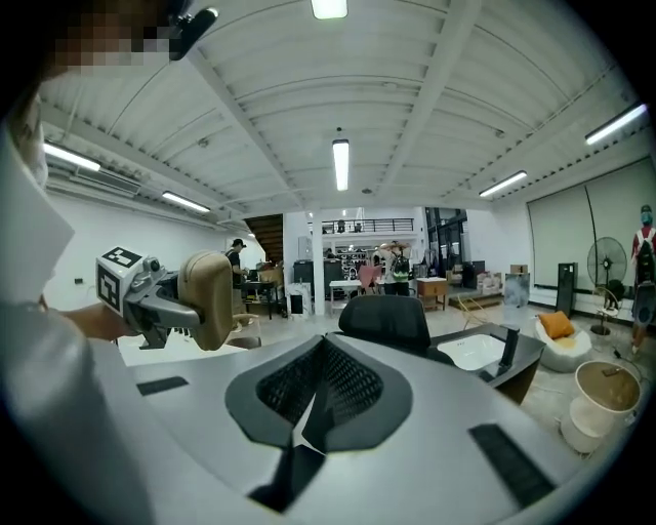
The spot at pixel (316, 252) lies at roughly 3.88 meters from the camera.
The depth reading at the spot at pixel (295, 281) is 4.18 meters.
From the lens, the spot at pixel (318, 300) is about 3.78 meters away.
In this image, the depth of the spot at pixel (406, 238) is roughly 5.73 meters.
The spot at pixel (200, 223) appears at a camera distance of 3.78 meters.
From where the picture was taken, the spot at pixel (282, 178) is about 2.56 meters away.
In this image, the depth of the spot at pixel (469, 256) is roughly 4.59 meters.
